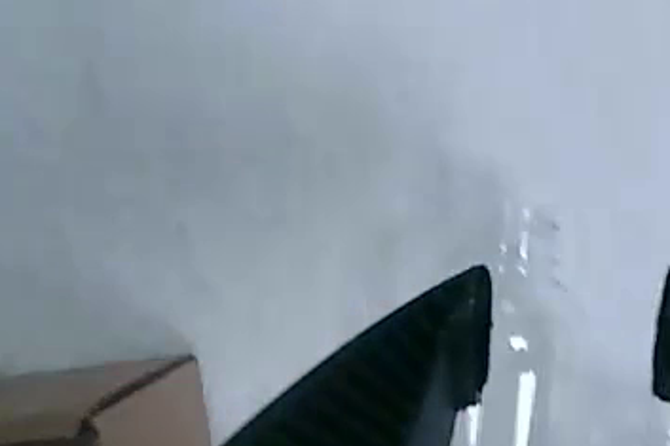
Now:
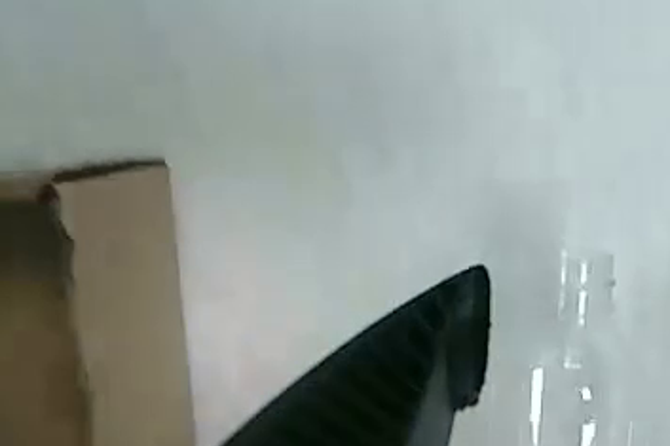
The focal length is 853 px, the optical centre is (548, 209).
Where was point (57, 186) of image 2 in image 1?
[95, 420]
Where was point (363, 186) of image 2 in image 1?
hidden
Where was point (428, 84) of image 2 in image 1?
[441, 264]
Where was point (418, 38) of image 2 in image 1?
[430, 221]
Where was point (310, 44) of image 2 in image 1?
[328, 234]
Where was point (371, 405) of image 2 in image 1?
on the gripper
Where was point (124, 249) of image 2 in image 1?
out of view
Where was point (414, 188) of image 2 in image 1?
hidden
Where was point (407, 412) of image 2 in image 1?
on the gripper
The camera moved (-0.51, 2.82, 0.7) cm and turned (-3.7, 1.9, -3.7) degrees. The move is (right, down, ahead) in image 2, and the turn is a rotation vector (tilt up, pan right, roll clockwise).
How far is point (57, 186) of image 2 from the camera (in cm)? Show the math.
Match in image 1: (95, 420)
Lens distortion: small
Without the rotation = (95, 420) rotated by (3.7, -1.9, 3.7) degrees = (53, 335)
Shift in y = 335 - 186 = 149 px
Pixels from centre = 335 - 209 = 126 px
Depth = (focal length * move down - pixels from centre * move ahead) / shift = (853 * 2.82 - 126 * 0.7) / 149 = (2405.46 - 88.2) / 149 = 2317.26 / 149 = 15.6 cm
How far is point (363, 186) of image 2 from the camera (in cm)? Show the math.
Match in image 1: hidden, so can't triangulate
Estimated depth ≈ 20.8 cm
